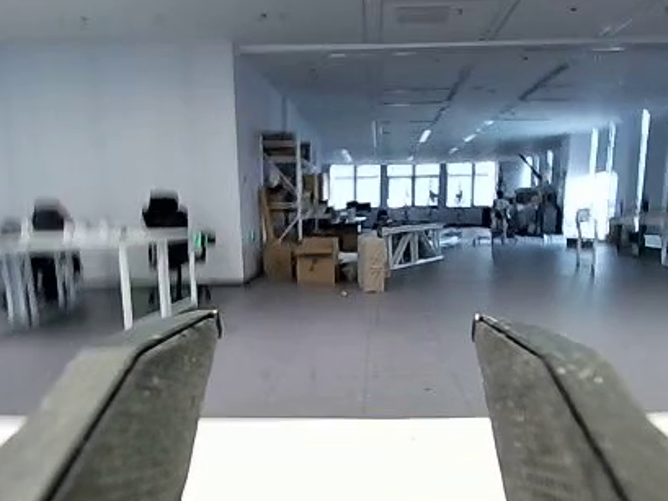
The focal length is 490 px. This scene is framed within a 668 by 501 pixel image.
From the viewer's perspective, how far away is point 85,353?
2.81 inches

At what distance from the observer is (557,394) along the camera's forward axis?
63 millimetres

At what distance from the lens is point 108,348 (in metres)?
0.073

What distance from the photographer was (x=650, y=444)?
0.179 feet

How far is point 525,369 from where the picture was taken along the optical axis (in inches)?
2.85

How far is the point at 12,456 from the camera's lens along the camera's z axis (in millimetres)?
56

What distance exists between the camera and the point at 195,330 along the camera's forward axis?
0.088m

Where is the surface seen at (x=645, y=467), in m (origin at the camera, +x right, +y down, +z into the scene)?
(0.035, 0.024, 0.052)

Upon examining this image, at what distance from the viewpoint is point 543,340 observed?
74 mm

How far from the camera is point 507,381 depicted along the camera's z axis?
79 millimetres
